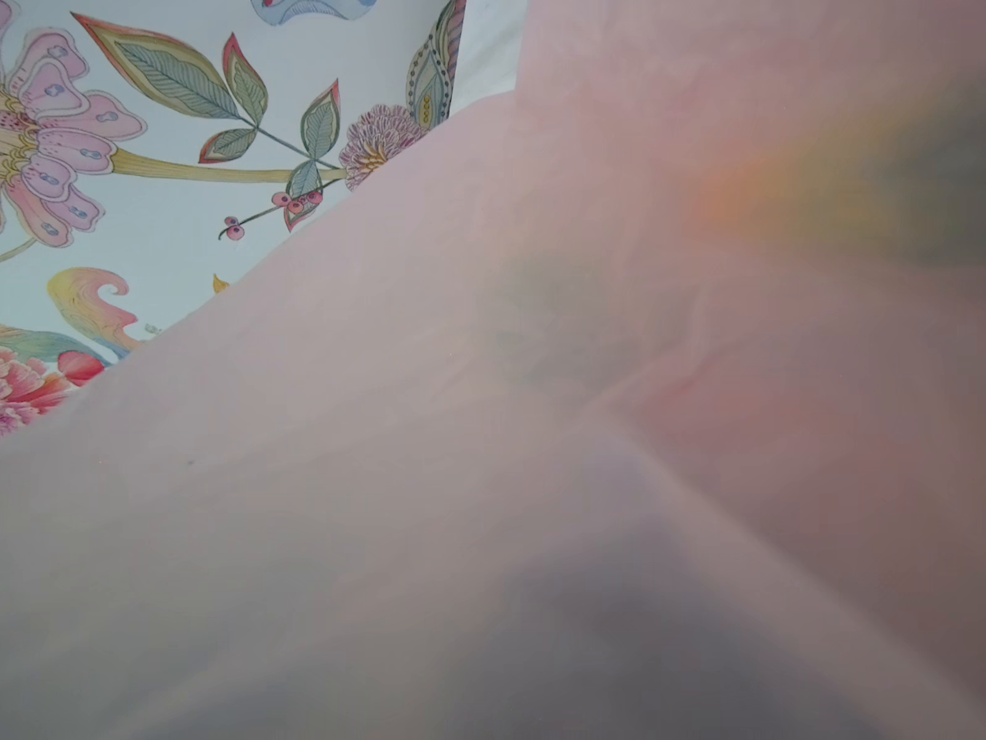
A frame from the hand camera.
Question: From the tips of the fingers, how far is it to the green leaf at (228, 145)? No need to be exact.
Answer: about 389 mm

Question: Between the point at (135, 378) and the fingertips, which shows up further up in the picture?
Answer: the point at (135, 378)

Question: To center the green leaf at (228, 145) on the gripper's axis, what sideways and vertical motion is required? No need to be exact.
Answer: 240 mm left and 81 mm up

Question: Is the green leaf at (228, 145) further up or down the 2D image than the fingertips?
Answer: up

